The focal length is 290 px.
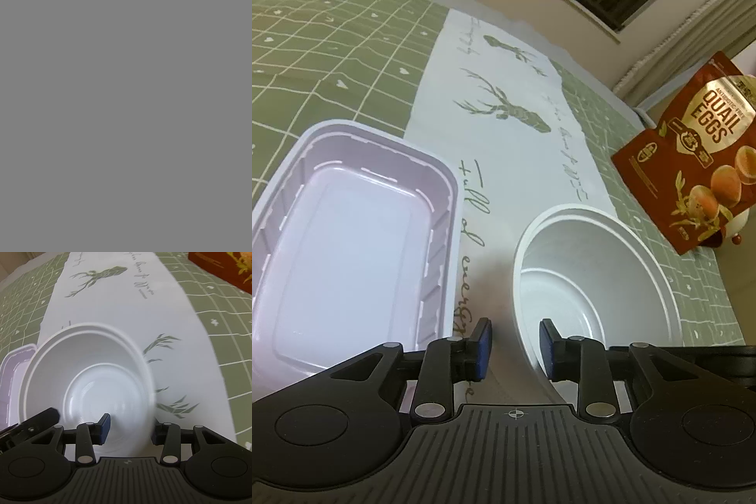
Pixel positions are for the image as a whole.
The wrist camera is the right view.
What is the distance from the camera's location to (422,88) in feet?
0.947

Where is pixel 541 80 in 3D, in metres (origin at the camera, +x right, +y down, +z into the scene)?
(0.073, -0.353, 0.520)

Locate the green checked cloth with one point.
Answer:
(282, 70)

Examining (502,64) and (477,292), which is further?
(502,64)

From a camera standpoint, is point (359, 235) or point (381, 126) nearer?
point (359, 235)

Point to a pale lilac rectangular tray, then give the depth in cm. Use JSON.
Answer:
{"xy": [332, 248], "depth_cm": 15.5}

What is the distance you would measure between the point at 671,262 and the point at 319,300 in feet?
1.699

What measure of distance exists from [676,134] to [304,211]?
56.3 cm

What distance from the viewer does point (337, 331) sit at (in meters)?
0.136

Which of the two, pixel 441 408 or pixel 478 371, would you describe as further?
pixel 478 371

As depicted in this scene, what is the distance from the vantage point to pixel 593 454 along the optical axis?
0.044m

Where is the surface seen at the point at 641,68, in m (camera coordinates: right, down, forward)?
(0.919, -1.255, 1.523)

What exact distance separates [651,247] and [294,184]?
18.74 inches

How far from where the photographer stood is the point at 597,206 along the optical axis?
37.3 cm

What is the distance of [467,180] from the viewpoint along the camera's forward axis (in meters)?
0.256

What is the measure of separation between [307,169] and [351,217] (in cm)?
4.7

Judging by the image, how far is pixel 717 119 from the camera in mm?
388

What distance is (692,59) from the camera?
133.5cm

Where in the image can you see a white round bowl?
(591, 267)

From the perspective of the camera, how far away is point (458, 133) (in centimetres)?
28.4
